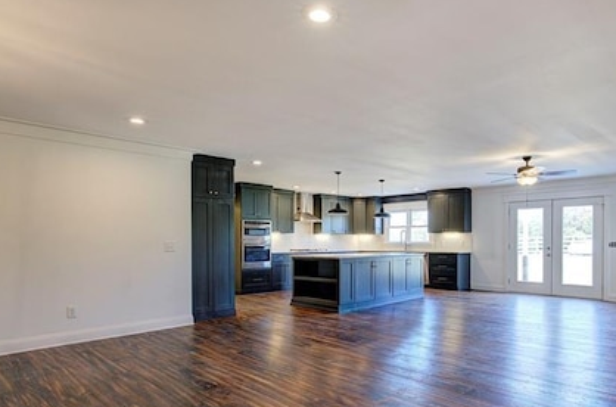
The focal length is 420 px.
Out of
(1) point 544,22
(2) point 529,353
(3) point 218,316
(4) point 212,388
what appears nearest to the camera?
(1) point 544,22

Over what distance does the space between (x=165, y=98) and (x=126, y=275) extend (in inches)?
105

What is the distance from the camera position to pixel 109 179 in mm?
5576

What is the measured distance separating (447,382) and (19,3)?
3848 mm

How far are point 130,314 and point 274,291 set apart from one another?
15.4 ft

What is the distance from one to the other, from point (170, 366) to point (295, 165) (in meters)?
4.15

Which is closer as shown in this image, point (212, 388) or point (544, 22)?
point (544, 22)

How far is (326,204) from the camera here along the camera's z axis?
11607 mm

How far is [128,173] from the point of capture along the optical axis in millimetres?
5733

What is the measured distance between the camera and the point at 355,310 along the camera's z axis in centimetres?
703

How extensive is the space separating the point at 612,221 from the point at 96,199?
8870 millimetres

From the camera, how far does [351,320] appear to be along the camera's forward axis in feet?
20.2

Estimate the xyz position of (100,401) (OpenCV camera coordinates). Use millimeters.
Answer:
(-1566, 1523, 3231)

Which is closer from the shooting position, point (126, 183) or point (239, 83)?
point (239, 83)

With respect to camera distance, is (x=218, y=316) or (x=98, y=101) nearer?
(x=98, y=101)

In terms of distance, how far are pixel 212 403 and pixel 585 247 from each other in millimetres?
8161

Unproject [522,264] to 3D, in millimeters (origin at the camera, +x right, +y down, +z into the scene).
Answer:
(4915, 1403, 9054)

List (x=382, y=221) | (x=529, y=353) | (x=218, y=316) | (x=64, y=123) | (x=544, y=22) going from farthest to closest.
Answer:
(x=382, y=221) > (x=218, y=316) > (x=64, y=123) > (x=529, y=353) > (x=544, y=22)

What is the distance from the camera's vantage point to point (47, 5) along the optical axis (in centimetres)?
256

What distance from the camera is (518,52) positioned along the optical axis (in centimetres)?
281

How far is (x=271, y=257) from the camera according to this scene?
33.3 ft

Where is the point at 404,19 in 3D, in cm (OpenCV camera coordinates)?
(57, -104, 248)

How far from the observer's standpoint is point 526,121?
4332mm
